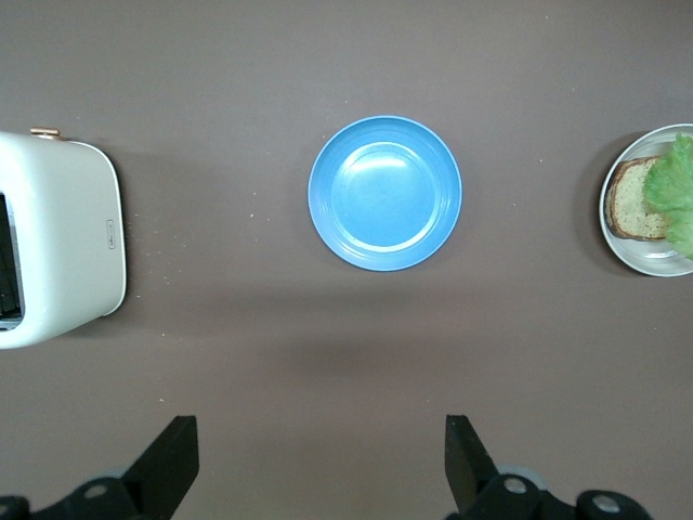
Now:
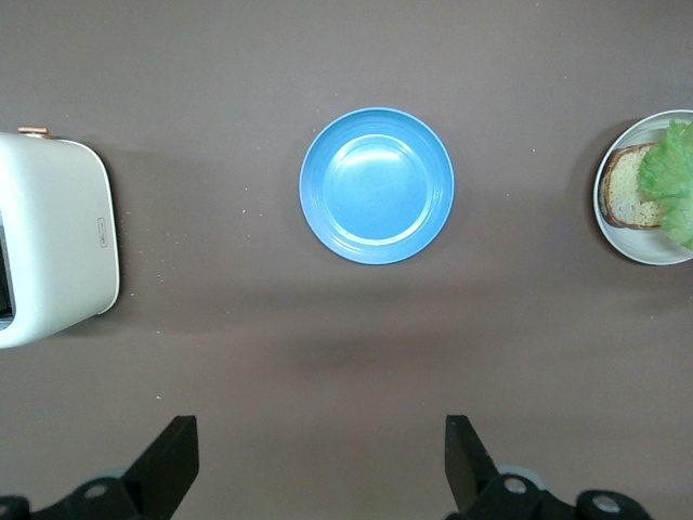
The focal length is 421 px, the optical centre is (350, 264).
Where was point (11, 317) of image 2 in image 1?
[20, 318]
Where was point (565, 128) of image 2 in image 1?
[572, 139]
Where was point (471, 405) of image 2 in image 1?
[473, 410]
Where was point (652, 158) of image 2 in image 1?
[658, 171]
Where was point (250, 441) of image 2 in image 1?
[253, 445]
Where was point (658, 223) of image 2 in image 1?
[663, 235]
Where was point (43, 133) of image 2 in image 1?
[55, 135]
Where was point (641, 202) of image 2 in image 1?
[646, 213]
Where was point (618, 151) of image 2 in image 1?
[625, 163]
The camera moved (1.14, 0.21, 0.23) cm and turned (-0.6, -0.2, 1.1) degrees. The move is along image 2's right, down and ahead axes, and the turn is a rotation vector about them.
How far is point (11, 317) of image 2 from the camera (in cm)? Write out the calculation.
In image 1: (20, 318)
Lens distortion: small
Corrected for the turn = (20, 318) rotated by (0.6, 0.2, -1.1) degrees = (24, 320)
Parallax in x = 24 - 11 = 13 px
Pixels from centre = 24 - 350 = -326 px
Depth = (focal length * move right - pixels from centre * move ahead) / parallax = (421 * 1.14 - (-326) * 0.23) / 13 = (479.94 - (-74.98)) / 13 = 554.92 / 13 = 42.7 cm
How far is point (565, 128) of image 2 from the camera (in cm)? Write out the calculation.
In image 1: (572, 139)
Lens distortion: small
Corrected for the turn = (572, 139) rotated by (0.6, 0.2, -1.1) degrees = (572, 130)
Parallax in x = 572 - 565 = 7 px, too small to triangulate
Estimated depth ≈ 55.2 cm
